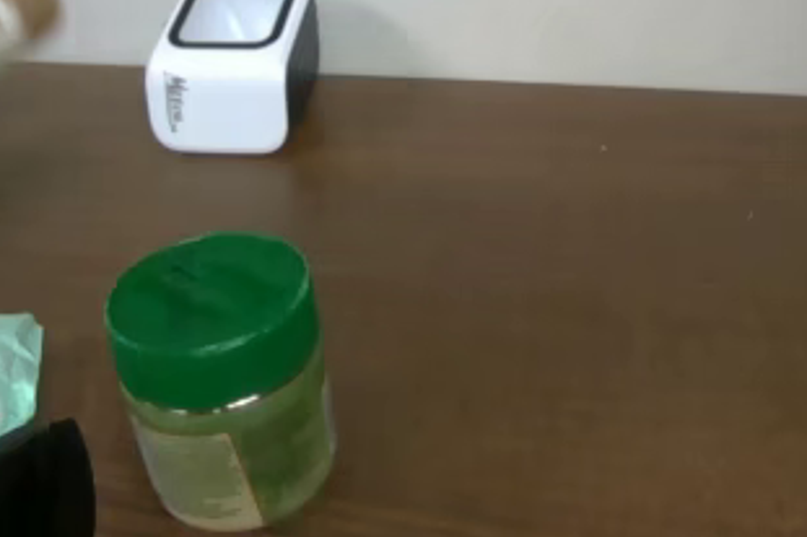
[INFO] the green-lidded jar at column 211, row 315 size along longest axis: 99 millimetres.
